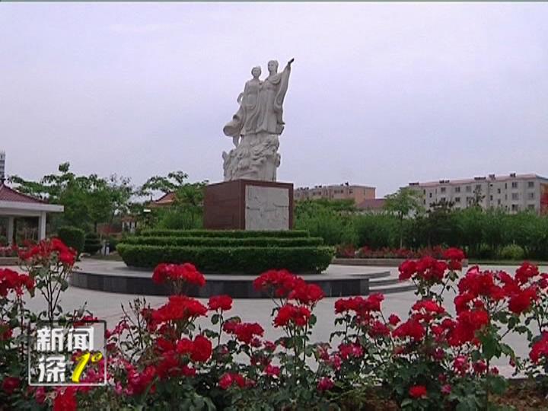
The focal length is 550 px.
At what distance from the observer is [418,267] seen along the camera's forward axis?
2.91 meters

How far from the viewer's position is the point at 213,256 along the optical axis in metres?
9.14

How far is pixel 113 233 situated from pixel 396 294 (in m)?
27.9

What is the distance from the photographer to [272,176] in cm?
1290

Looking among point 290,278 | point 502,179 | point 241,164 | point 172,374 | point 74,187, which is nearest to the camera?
point 172,374

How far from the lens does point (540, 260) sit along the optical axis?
71.3 feet

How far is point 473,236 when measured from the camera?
2227 cm

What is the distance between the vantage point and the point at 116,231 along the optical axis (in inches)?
1430

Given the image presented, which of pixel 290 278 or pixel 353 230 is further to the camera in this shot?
pixel 353 230

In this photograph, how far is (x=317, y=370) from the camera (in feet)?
8.48

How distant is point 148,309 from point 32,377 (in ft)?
2.05

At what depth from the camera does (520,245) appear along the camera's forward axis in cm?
2195

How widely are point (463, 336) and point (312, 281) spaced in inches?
225

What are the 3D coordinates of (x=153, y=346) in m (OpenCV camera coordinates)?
(-0.52, 0.61, 2.38)

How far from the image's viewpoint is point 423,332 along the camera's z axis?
259cm

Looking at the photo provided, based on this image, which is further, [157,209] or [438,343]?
[157,209]

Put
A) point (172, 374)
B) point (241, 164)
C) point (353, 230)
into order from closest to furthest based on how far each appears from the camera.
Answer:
point (172, 374) < point (241, 164) < point (353, 230)

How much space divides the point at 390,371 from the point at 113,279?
6.86 m

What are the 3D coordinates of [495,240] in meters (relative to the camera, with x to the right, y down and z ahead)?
(8.85, 1.38, 22.00)

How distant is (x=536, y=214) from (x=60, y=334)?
24065 mm

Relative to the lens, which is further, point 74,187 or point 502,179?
point 502,179

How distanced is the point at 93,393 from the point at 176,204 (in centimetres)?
2490

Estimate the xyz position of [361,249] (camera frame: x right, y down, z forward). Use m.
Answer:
(3.16, 1.59, 19.98)
